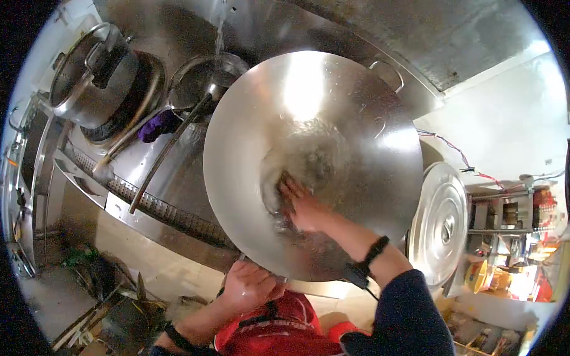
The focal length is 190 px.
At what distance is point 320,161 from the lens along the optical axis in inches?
22.90

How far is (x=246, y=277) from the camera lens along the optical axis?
31.0 centimetres

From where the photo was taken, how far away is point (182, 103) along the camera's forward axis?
536 mm

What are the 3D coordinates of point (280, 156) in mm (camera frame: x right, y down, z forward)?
(-14, -63, 556)

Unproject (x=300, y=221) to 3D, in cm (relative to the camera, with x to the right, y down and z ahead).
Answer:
(3.8, 10.8, 46.3)

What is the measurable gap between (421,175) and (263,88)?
0.521 meters

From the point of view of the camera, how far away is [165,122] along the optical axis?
52.9 centimetres

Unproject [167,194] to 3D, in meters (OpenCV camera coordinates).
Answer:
(-0.389, 0.053, 0.544)

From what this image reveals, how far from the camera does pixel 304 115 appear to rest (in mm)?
576

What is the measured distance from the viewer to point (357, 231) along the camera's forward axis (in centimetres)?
45.0

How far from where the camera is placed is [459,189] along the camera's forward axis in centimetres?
66.7

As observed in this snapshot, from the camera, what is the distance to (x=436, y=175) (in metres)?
0.621

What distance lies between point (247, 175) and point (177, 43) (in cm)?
72.8

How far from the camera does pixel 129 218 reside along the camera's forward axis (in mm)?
468

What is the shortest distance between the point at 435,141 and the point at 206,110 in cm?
97.1
